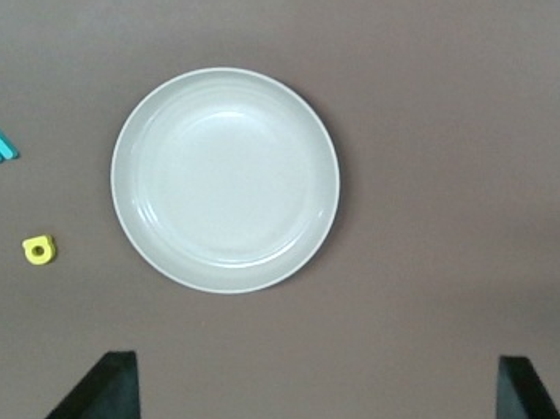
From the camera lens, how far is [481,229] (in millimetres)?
538

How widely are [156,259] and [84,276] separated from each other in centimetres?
8.4

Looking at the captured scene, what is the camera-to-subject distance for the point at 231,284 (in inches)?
22.31

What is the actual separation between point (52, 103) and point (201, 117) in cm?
13.6

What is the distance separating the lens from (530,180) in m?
0.52

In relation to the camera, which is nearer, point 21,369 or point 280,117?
point 280,117

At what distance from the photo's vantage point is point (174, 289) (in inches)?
23.37

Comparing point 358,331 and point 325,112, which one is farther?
point 358,331

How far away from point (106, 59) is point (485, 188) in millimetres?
357

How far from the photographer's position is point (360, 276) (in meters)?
0.56

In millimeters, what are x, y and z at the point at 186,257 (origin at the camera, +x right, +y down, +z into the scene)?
(-82, 42, 575)

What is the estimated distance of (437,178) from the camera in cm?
53.4

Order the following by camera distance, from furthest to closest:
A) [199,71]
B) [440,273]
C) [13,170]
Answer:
[13,170], [440,273], [199,71]

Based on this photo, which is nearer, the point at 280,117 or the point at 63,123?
the point at 280,117

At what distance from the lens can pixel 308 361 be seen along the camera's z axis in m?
0.59

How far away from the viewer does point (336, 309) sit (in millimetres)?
574

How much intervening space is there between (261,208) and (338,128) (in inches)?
3.96

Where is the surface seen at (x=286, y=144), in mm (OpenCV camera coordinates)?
(6, -58, 543)

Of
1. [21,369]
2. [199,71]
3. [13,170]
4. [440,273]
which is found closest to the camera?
[199,71]

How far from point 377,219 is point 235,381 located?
0.678ft

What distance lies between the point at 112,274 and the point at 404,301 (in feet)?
0.89

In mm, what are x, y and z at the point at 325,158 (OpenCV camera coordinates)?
(40, -44, 526)

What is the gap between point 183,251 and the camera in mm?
575
